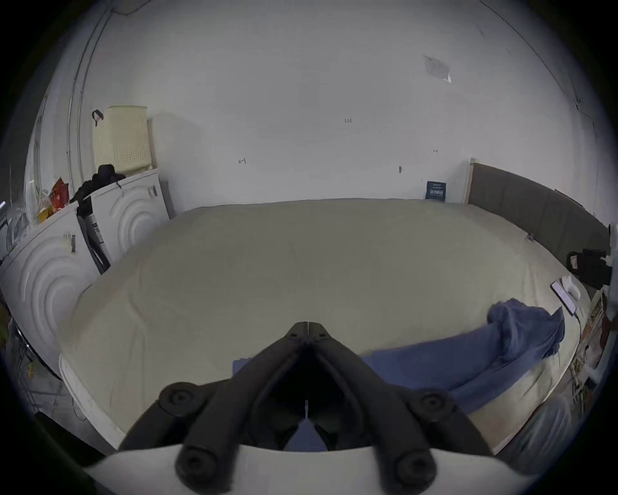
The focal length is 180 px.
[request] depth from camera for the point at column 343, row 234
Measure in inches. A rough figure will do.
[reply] 23 inches
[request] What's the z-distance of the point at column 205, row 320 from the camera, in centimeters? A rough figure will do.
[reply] 30 centimeters
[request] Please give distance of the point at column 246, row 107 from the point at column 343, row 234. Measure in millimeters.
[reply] 937 millimeters
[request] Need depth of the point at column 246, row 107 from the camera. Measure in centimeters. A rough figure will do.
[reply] 82 centimeters
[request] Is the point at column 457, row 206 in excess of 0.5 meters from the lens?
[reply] yep
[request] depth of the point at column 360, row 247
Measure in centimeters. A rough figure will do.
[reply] 51 centimeters
